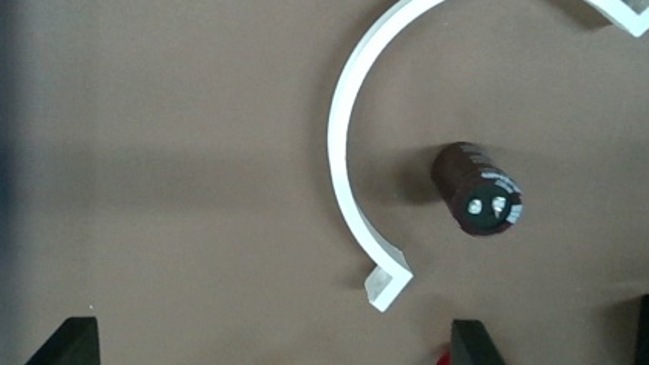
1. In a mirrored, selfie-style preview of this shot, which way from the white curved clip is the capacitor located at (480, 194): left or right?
right
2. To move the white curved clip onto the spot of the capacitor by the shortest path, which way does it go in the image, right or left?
left
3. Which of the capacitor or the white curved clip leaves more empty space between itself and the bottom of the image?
the white curved clip
